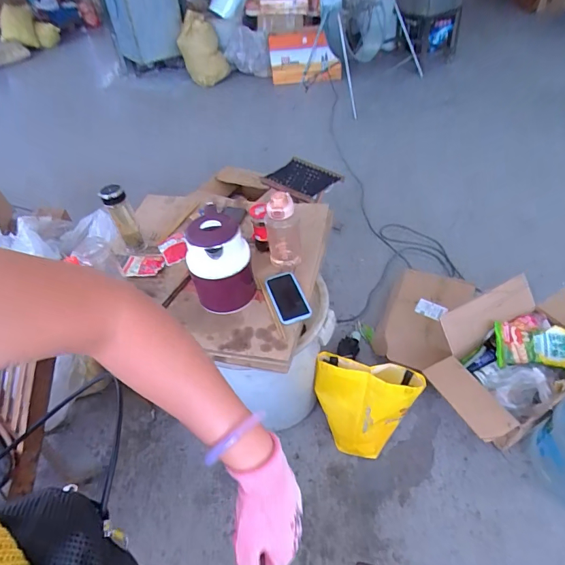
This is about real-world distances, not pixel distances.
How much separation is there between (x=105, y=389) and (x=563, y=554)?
1454mm

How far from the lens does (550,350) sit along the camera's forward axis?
44.77 inches

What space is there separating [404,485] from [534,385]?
46.4cm

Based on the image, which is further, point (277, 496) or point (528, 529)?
point (528, 529)

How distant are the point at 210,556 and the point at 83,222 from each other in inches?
51.11

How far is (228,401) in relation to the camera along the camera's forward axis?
1.175 feet

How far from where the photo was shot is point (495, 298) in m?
1.27

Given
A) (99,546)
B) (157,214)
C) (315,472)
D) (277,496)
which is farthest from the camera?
(157,214)

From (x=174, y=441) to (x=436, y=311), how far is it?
3.382 ft

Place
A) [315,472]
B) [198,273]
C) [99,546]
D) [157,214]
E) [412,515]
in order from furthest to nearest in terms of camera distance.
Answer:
[157,214], [315,472], [412,515], [198,273], [99,546]

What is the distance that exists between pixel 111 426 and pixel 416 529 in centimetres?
101.8

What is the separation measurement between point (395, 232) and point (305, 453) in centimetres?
116.8

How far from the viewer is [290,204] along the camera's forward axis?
3.355ft

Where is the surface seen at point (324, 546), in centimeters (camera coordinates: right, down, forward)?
(11.3, 71.3, 107.0)

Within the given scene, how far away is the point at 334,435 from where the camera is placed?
1.21 meters

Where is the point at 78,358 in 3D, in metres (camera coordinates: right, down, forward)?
(-0.693, 0.258, 1.344)

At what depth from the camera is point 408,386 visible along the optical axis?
104.5 centimetres

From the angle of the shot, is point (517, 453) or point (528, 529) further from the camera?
point (517, 453)

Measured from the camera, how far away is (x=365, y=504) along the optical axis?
3.647 ft

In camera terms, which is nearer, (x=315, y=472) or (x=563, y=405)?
(x=563, y=405)

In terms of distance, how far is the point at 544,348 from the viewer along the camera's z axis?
1.14 meters

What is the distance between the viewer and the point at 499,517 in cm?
107.3

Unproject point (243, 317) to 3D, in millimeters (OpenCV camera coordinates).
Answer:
(-101, 91, 1023)
